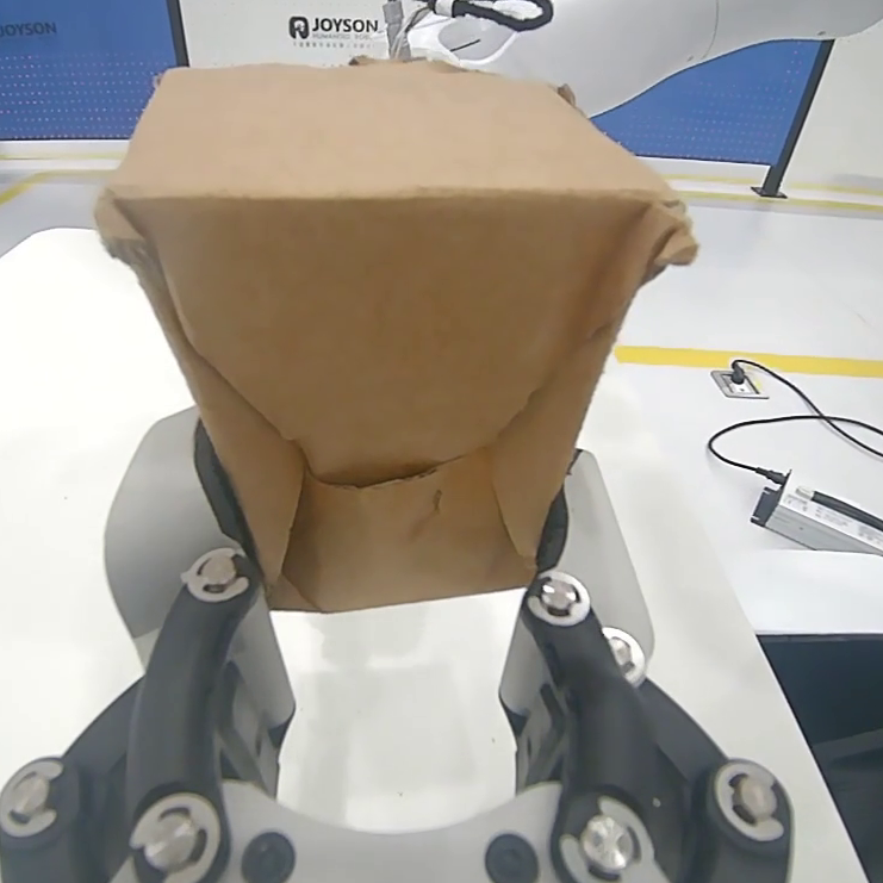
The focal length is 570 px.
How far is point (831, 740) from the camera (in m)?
0.539
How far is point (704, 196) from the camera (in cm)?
275.9
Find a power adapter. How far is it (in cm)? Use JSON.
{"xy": [829, 520], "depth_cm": 107.4}
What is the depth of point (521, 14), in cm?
29.2
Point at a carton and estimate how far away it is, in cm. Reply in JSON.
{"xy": [386, 277], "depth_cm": 7.3}
